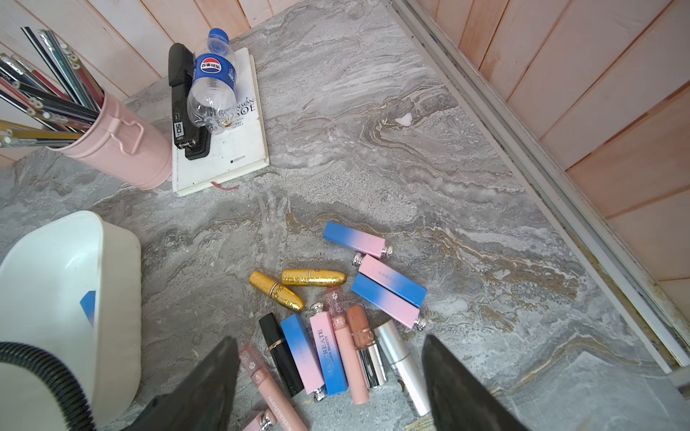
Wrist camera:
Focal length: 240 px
Q: Guess how far the spot at pixel (570, 223) is from the lens. Measure in mm.
A: Around 270mm
Q: Where along the depth axis is the spot at pixel (175, 356), counting from the camera in mm?
A: Around 299mm
Q: Need to know if the spot at pixel (382, 192) is further from the camera than the spot at pixel (496, 279). Reply YES or NO.
A: YES
Q: Can you tell how far the spot at pixel (108, 333) is from the camera in mm?
A: Around 265mm
Q: How far is the spot at pixel (442, 370) from where the picture was taken in mm?
A: Around 79mm
Q: how far between the spot at pixel (570, 223) and the spot at pixel (496, 279)
Measure in mm.
A: Around 112mm
Q: What's the range from the camera to the spot at pixel (428, 192) in mm?
A: Around 293mm
Q: What is the distance between the spot at pixel (175, 356) and the spot at pixel (108, 333), measured point to point in mm?
A: Around 75mm
